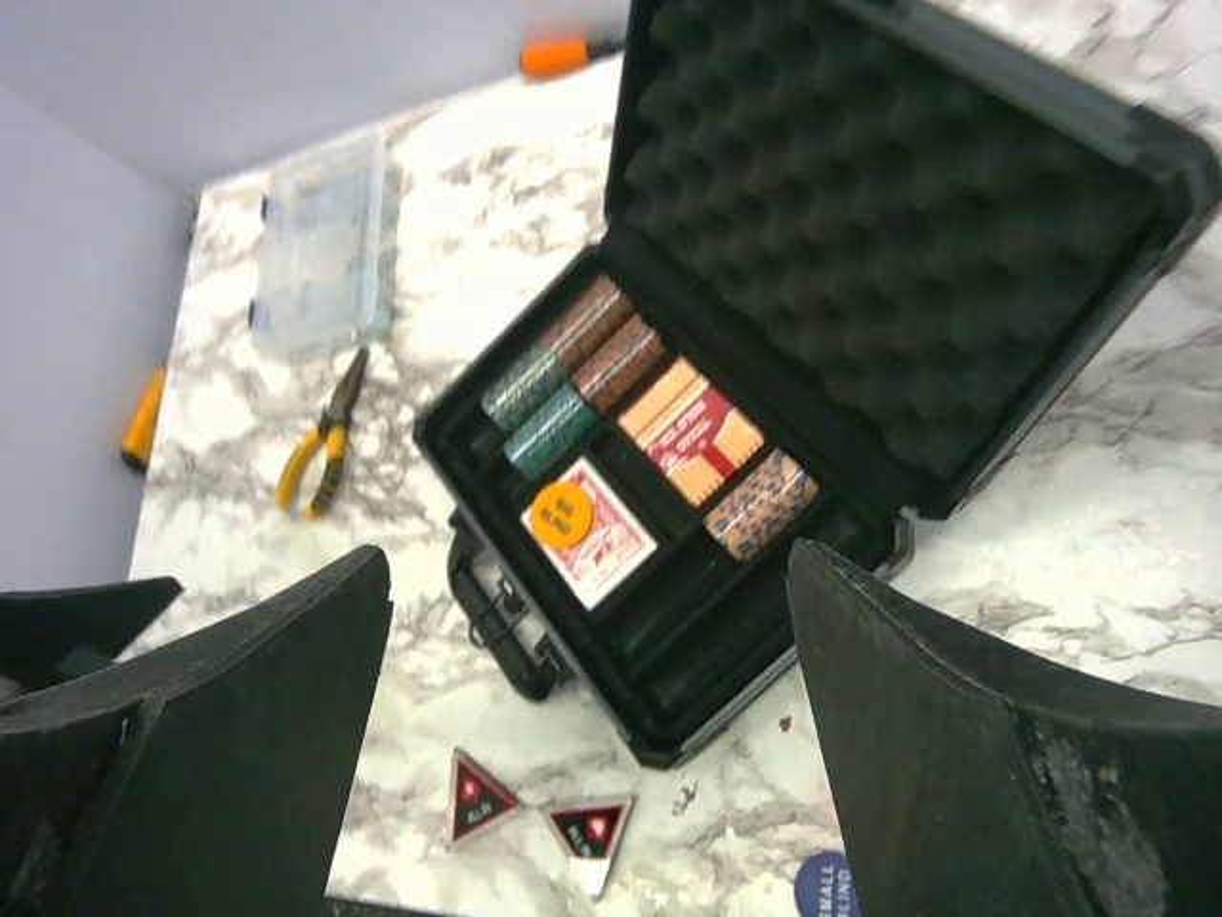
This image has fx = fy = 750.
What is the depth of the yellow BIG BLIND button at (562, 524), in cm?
53.7
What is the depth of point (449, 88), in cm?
73.7
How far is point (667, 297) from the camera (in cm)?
51.6
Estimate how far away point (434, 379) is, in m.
0.656
